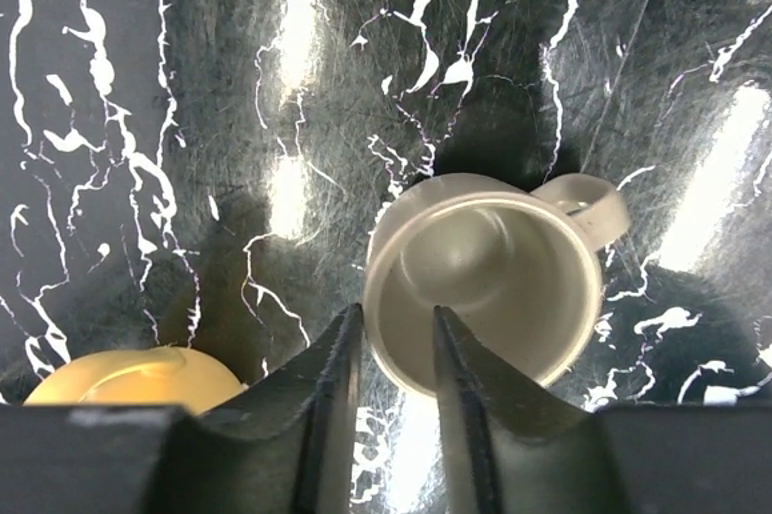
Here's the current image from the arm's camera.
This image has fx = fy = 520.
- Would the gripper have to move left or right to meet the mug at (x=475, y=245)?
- right
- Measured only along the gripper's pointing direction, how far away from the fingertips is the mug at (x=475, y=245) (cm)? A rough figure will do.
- 4cm
